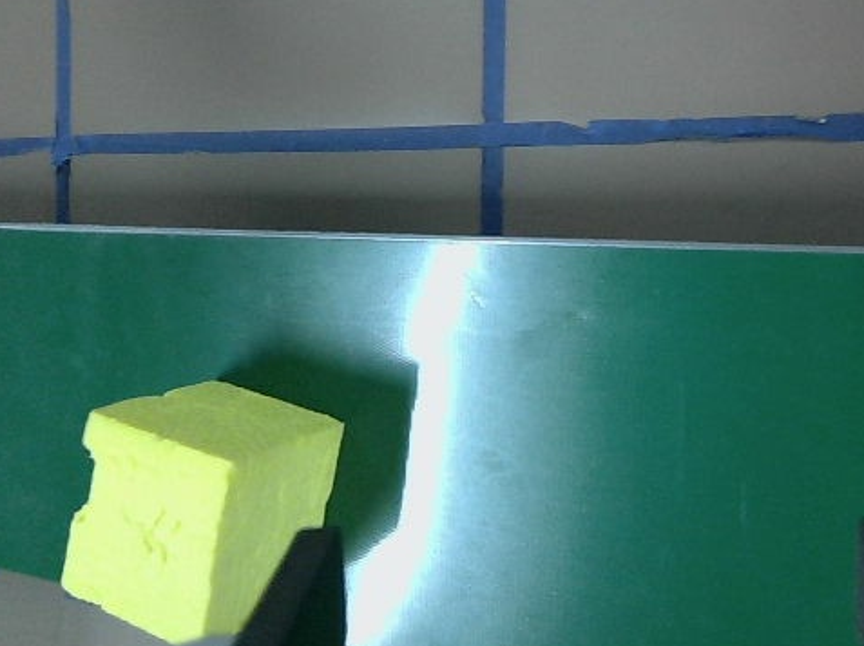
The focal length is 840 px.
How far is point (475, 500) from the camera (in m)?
0.283
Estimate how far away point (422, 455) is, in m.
0.289
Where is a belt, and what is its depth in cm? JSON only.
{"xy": [712, 402], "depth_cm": 25.4}
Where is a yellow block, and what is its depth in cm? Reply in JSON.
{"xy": [198, 505], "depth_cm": 24.5}
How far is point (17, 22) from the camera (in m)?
0.450
